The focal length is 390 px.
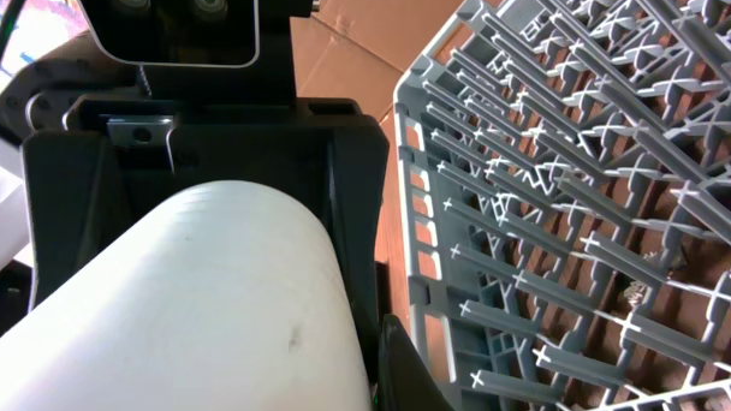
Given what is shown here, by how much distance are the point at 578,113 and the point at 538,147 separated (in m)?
0.05

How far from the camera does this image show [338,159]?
12.2 centimetres

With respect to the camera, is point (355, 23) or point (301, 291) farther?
point (355, 23)

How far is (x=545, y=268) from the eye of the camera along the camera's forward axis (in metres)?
0.36

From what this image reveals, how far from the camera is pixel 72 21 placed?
0.69 metres

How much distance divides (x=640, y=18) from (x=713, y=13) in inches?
2.41

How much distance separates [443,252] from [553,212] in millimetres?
112

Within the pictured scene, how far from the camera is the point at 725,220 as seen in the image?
210mm

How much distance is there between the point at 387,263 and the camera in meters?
0.57

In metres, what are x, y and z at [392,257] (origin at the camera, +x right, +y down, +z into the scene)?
(0.039, 0.075, 0.562)

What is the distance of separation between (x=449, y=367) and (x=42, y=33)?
87.2cm

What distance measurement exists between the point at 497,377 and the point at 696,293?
139 mm

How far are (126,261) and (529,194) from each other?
0.36 meters

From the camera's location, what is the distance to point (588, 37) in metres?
0.38

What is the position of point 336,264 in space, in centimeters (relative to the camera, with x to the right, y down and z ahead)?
(-0.8, 1.5, 10.0)

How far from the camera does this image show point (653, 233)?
286 millimetres

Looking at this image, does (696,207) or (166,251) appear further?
(696,207)

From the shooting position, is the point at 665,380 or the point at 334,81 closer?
the point at 665,380

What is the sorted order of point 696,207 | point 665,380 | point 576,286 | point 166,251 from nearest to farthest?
point 166,251
point 696,207
point 665,380
point 576,286

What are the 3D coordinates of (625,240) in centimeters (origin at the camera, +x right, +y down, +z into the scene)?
(20.0, 2.7, 29.9)

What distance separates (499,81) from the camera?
49.6cm

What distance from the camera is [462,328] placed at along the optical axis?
362mm

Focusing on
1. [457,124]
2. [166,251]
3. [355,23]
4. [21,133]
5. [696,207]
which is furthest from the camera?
[355,23]
